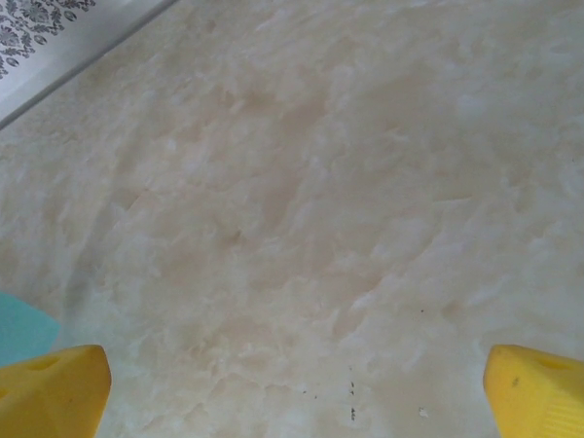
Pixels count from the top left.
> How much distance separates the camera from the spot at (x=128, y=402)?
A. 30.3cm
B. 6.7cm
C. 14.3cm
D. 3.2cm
A.
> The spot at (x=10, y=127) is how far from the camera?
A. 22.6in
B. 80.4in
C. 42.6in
A.
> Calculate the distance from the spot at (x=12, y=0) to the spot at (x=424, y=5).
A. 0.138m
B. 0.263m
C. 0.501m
C.
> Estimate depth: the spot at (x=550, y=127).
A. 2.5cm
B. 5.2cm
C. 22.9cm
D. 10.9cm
C.
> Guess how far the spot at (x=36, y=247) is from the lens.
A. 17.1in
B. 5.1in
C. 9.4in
A.
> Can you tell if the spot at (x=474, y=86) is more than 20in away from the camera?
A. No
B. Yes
A.
